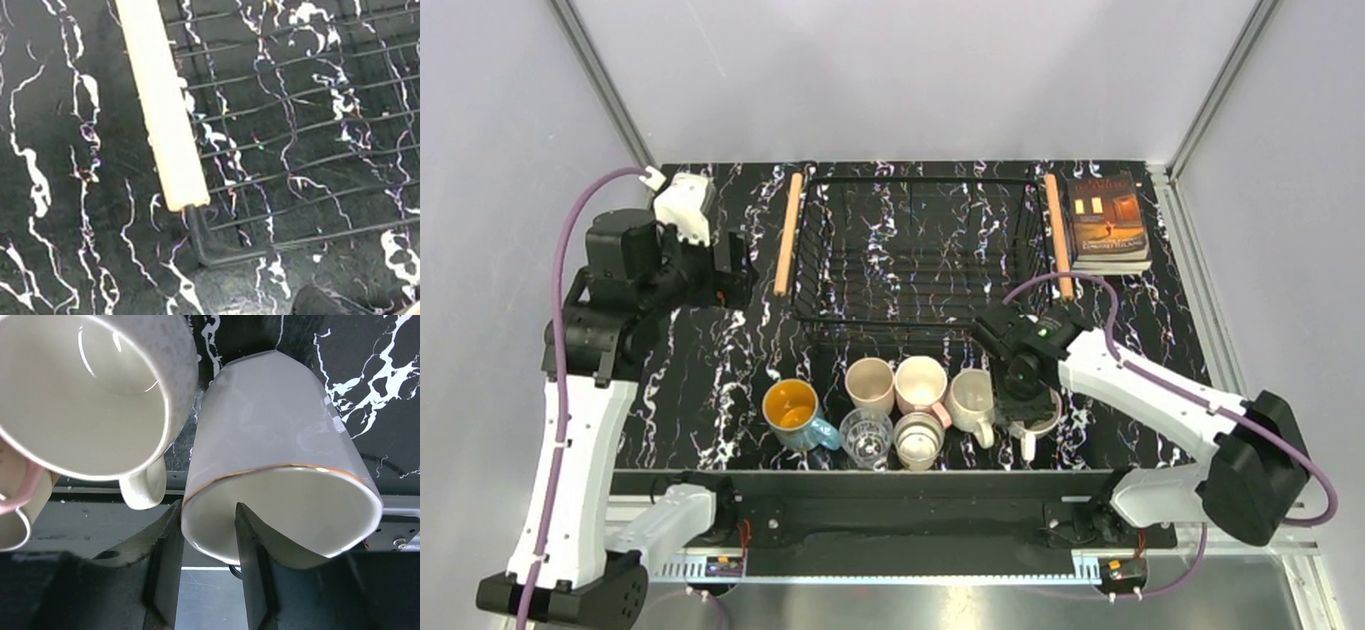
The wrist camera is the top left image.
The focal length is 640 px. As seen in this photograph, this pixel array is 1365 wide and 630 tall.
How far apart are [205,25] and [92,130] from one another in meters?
0.125

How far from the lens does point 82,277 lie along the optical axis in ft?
1.476

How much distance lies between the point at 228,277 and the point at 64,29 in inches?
9.09

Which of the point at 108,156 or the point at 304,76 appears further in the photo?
the point at 304,76

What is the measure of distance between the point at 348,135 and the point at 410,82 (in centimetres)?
6.8

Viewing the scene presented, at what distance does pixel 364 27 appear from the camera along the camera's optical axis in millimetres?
540

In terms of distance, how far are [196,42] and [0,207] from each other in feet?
0.653

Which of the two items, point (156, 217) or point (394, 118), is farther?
point (394, 118)

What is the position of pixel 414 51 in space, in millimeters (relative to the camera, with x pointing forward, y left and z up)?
(540, -159, 82)

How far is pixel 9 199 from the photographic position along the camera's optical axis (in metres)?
0.457

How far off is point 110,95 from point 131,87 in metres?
0.018

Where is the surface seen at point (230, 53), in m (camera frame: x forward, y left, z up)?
(0.516, -0.014, 0.081)

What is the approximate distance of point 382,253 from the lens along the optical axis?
19.25 inches

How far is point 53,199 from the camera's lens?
46.2 cm

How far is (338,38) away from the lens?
533 millimetres

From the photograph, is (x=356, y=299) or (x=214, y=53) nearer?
(x=356, y=299)

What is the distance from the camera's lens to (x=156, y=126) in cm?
28.0

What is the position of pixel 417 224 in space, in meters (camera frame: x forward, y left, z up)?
(0.500, -0.153, -0.051)

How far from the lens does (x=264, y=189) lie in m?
0.489

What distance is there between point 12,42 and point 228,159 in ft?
0.629

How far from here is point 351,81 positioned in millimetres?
525
